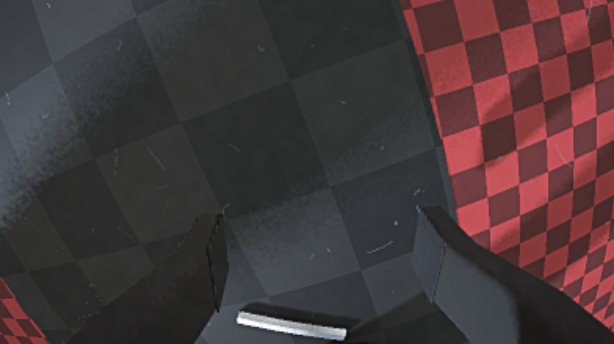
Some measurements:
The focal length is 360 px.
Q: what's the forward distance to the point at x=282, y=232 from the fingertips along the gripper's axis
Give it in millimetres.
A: 23
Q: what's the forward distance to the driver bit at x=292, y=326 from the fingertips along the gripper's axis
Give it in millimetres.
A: 19
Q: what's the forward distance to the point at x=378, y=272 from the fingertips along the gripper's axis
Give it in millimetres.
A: 23
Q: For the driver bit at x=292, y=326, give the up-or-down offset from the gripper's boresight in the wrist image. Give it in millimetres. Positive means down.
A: 59
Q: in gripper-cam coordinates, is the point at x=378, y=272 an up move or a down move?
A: down
